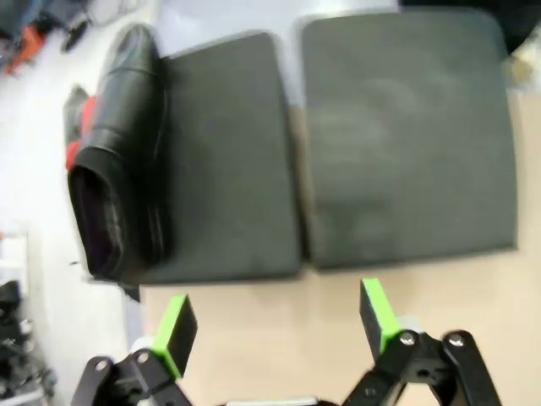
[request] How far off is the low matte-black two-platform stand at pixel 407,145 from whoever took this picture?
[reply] 25.2 cm
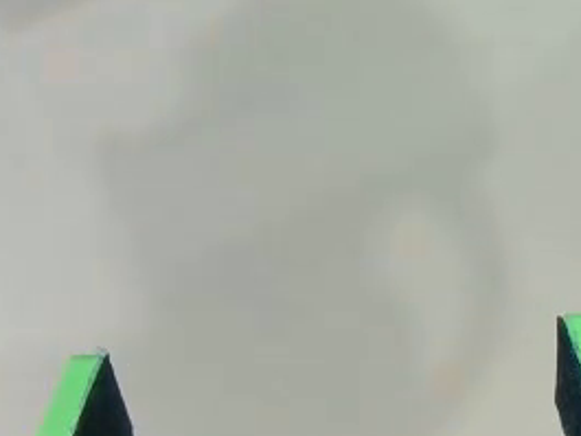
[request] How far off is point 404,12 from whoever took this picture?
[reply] 31.2 cm
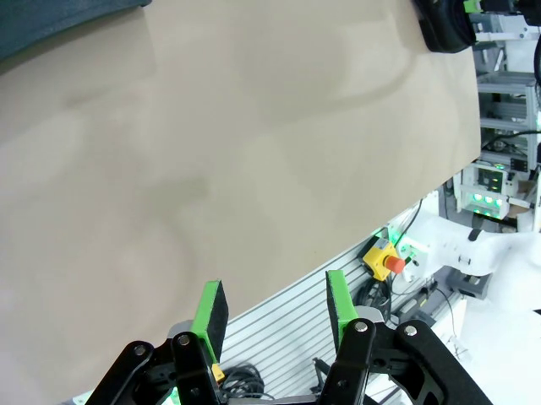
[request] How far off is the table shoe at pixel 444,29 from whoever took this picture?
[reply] 43.2 cm
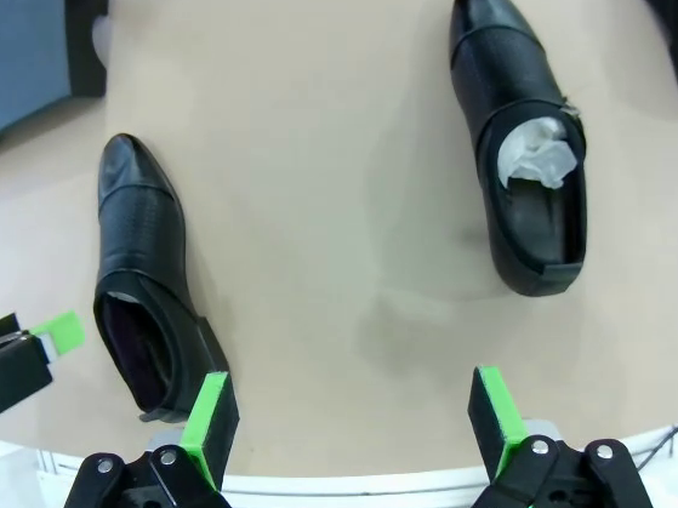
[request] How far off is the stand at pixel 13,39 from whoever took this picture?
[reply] 36.4 cm
